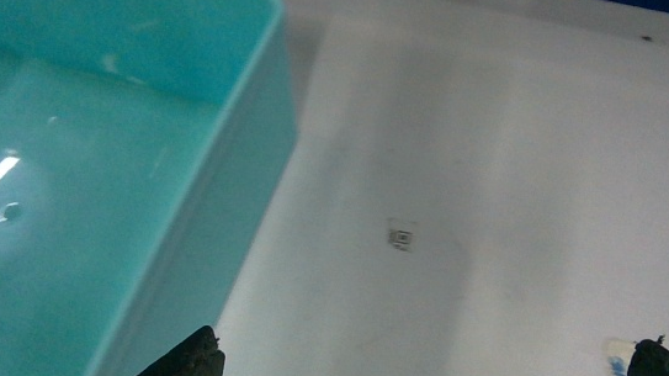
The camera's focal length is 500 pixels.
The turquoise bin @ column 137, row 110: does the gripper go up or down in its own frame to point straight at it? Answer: down
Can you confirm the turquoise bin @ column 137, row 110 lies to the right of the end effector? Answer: no
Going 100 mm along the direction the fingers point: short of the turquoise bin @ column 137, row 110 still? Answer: yes
